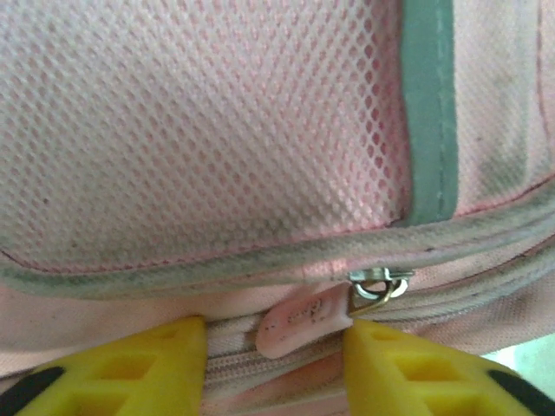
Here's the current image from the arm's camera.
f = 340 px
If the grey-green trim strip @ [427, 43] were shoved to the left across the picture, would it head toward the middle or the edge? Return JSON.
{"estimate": "the middle"}
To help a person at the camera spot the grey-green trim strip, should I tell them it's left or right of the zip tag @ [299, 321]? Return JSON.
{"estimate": "right"}
